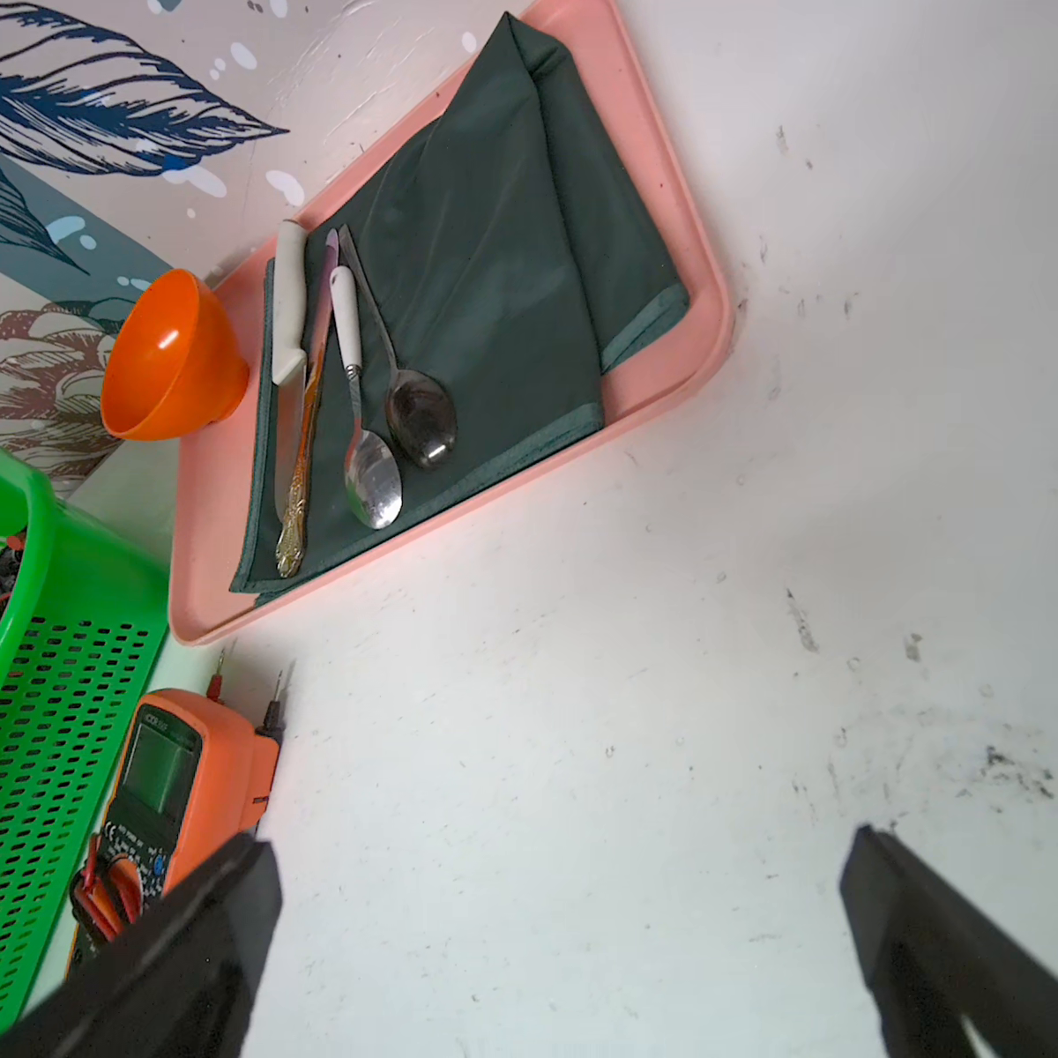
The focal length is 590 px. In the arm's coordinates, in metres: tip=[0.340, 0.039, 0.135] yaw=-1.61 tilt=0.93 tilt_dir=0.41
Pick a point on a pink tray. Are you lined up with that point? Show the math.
Pink tray: at (660, 376)
Where the gripper would land, going straight down: (747, 807)
Error right in the picture ≈ -0.019 m
Error up in the picture ≈ 0.156 m
Picture right, in the arm's axes = (cos(yaw), sin(yaw)) = (cos(-1.61), sin(-1.61)) = (-0.039, -0.999)
Picture up, in the arm's axes = (-sin(yaw), cos(yaw)) = (0.999, -0.039)
Move = error right × picture right + error up × picture up = -0.019 × (-0.039, -0.999) + 0.156 × (0.999, -0.039) = (0.157, 0.013) m
New position = tip + move = (0.340, 0.039) + (0.157, 0.013) = (0.497, 0.052) m
Distance to move = √(0.157² + 0.013²) = 0.158 m
Lined up (within 0.02 m)? 0.158 ≥ 0.02, so no
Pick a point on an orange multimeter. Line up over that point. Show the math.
Orange multimeter: at (196, 773)
Where the gripper would land, going straight down: (747, 807)
Error right in the picture ≈ -0.248 m
Error up in the picture ≈ 0.004 m
Picture right, in the arm's axes = (cos(yaw), sin(yaw)) = (cos(-1.61), sin(-1.61)) = (-0.039, -0.999)
Picture up, in the arm's axes = (-sin(yaw), cos(yaw)) = (0.999, -0.039)
Move = error right × picture right + error up × picture up = -0.248 × (-0.039, -0.999) + 0.004 × (0.999, -0.039) = (0.014, 0.248) m
New position = tip + move = (0.340, 0.039) + (0.014, 0.248) = (0.354, 0.287) m
Distance to move = √(0.014² + 0.248²) = 0.248 m
Lined up already (within 0.02 m)? 0.248 ≥ 0.02, so no
